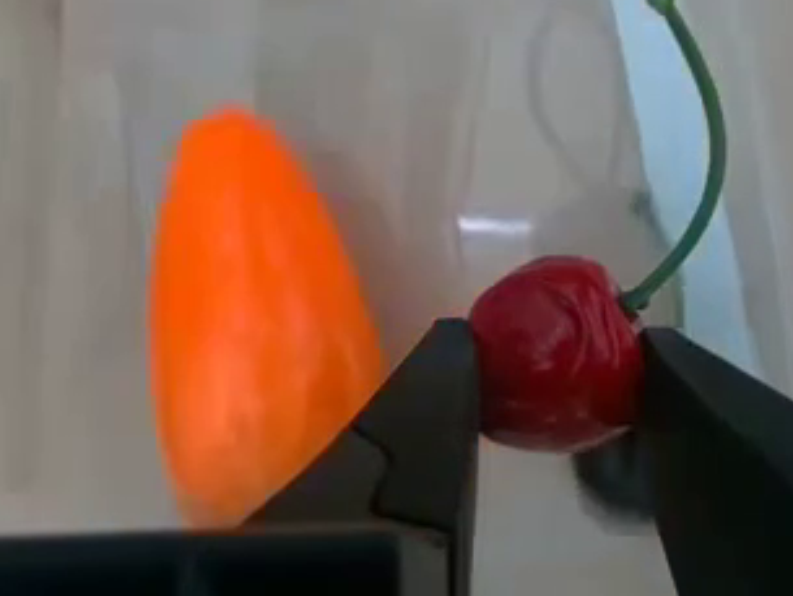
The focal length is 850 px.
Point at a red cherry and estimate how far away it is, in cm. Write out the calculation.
Location: (557, 342)
Edge pixels: (545, 259), (568, 450)
Apparent span = √((568 - 545)² + (450 - 259)²) = 192 px
Real span ≈ 2.5 cm
Depth = focal length × real span / apparent span = 850 × 2.5 / 192 = 11.1 cm
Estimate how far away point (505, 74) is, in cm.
15.9
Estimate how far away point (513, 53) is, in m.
0.159
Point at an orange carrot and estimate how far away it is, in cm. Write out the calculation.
Location: (269, 368)
Edge pixels: (150, 342), (355, 274)
Apparent span = √((355 - 150)² + (342 - 274)²) = 216 px
Real span ≈ 3.3 cm
Depth = focal length × real span / apparent span = 850 × 3.3 / 216 = 13.0 cm
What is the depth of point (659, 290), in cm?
15.1
